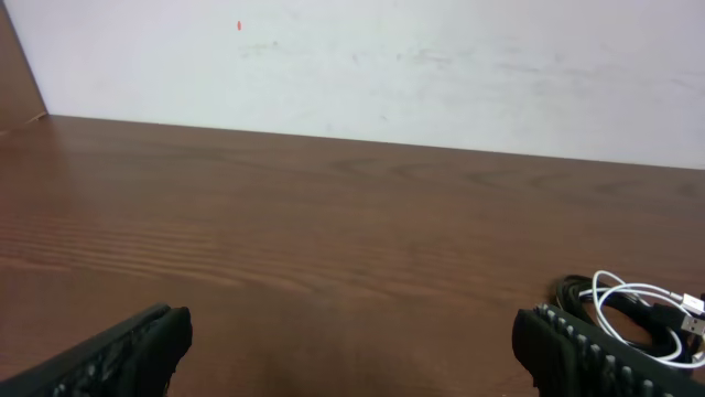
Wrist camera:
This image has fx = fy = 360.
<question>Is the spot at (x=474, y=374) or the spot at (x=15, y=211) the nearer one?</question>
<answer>the spot at (x=474, y=374)</answer>
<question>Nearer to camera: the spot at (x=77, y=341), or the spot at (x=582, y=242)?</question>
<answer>the spot at (x=77, y=341)</answer>
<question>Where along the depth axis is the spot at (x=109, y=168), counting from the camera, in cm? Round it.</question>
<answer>48 centimeters</answer>
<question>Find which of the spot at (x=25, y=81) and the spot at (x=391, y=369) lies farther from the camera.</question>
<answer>the spot at (x=25, y=81)</answer>
